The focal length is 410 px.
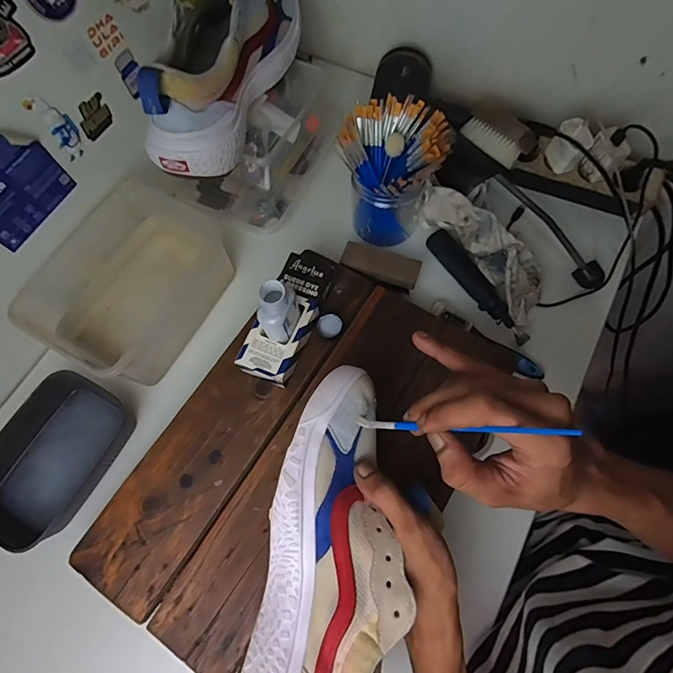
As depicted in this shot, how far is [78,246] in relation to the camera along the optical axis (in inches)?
19.25

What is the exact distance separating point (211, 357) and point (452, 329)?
1.252 ft

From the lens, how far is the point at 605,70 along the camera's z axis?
1.698 feet

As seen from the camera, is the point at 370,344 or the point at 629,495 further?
the point at 370,344

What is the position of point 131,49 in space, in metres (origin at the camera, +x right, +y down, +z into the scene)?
(-0.221, -0.311, 0.442)

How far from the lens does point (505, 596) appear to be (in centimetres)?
41.8

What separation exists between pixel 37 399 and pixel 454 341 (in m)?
0.47

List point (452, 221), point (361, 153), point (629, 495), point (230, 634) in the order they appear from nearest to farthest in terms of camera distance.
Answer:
point (629, 495) < point (230, 634) < point (361, 153) < point (452, 221)

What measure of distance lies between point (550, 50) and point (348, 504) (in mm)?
593

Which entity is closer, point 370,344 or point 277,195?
point 370,344

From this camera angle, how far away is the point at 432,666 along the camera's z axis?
0.28 meters

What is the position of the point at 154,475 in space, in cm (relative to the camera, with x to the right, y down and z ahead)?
(-18.6, 14.2, 41.9)

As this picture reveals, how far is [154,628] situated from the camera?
38.0cm

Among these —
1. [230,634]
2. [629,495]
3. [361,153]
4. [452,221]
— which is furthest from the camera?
[452,221]

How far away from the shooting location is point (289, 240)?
22.34 inches

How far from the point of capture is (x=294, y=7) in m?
0.51

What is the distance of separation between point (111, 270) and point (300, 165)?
285 mm

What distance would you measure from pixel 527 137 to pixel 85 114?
0.51 meters

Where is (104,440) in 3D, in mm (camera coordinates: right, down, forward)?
(-267, 119, 472)

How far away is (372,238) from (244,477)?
13.30 inches

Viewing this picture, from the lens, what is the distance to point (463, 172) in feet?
1.82

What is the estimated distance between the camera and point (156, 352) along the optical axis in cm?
47.3

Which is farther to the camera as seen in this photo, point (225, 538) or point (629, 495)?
point (225, 538)
